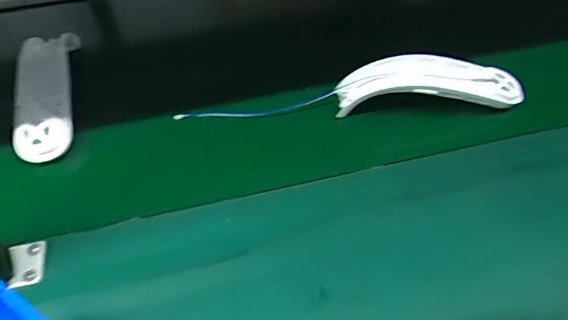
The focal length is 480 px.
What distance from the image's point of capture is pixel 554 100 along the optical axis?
0.77 metres

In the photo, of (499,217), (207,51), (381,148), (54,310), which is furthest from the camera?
(207,51)

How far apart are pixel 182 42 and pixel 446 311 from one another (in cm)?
68.0

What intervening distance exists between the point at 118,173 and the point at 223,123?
130 millimetres

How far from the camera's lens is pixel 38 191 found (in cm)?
52.1

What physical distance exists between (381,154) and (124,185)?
1.072 ft

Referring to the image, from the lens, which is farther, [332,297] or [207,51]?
[207,51]

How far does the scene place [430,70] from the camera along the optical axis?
0.50 meters

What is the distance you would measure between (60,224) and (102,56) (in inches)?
22.06

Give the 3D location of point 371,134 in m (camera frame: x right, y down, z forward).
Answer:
(0.114, -0.034, 0.619)

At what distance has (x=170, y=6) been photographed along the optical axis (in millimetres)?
934

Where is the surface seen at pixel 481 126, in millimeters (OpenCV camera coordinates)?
(228, -39, 547)

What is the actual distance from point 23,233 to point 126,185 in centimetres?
11.7

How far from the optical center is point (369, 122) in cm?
61.5

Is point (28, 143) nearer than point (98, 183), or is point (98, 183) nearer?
point (28, 143)

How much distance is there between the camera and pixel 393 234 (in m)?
0.58

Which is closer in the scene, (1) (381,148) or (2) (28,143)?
(2) (28,143)

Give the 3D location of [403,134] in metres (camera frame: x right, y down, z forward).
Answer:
(0.151, -0.032, 0.602)

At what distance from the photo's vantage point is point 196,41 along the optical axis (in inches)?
36.49

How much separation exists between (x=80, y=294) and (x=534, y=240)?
458 mm

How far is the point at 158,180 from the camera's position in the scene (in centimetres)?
54.3

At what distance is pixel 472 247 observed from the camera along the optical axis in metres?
0.56

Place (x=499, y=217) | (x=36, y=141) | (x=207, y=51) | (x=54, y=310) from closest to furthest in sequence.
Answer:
(x=54, y=310) → (x=36, y=141) → (x=499, y=217) → (x=207, y=51)
